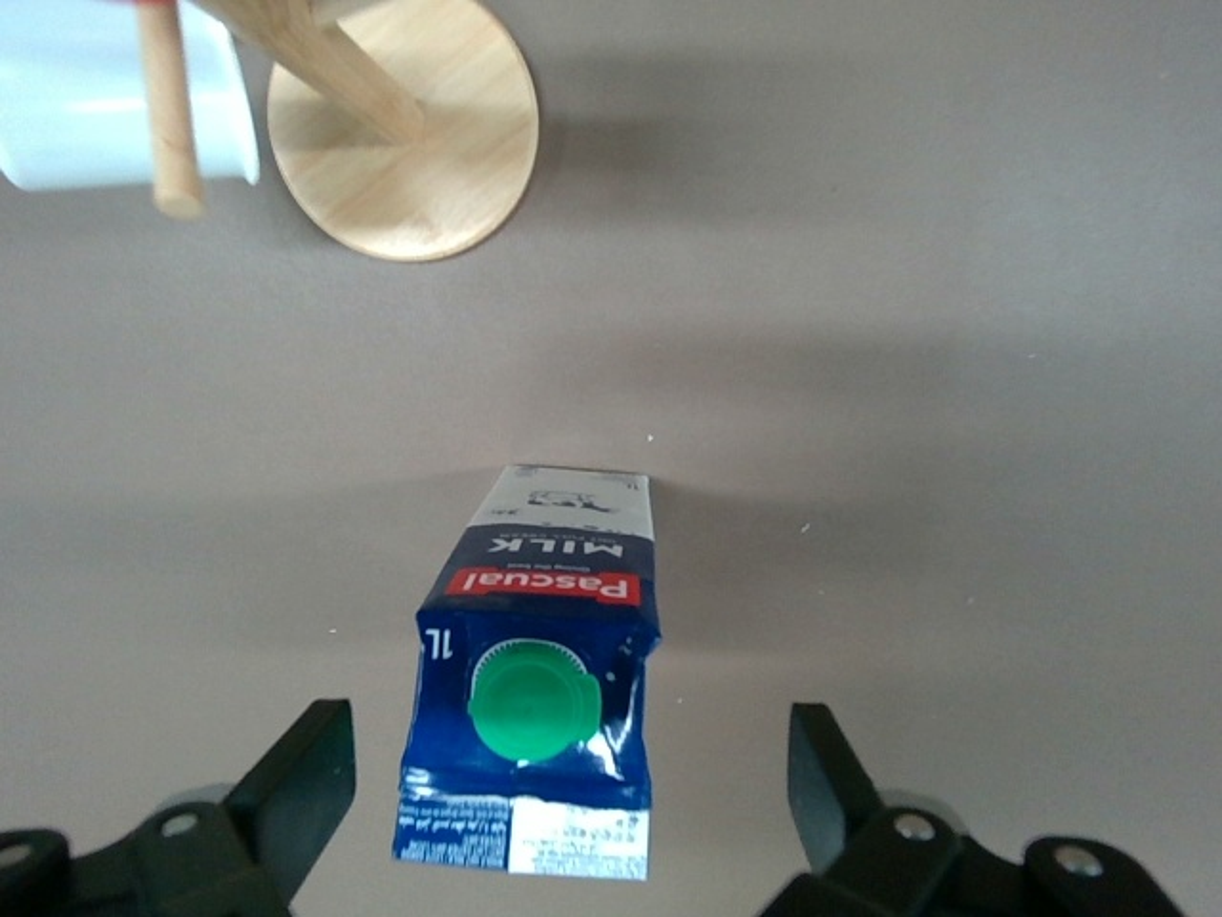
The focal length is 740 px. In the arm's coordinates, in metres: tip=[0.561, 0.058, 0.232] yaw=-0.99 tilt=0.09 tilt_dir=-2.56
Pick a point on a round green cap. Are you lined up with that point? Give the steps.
Round green cap: at (537, 702)
Where the gripper would land: (578, 676)
Gap right in the image ≈ -0.012 m
Gap up in the image ≈ -0.007 m
Image right, in the arm's axes = (cos(yaw), sin(yaw)) = (cos(-0.99), sin(-0.99)) = (0.549, -0.836)
Image up, in the arm's axes = (-sin(yaw), cos(yaw)) = (0.836, 0.549)
Move = gap right × image right + gap up × image up = -0.012 × (0.549, -0.836) + (-0.007) × (0.836, 0.549) = (-0.012, 0.006) m
Target = tip + move = (0.561, 0.058) + (-0.012, 0.006) = (0.549, 0.064) m
Length of the move = √((-0.012)² + 0.006²) = 0.013 m
Lined up (within 0.02 m)? 0.013 < 0.02, so yes
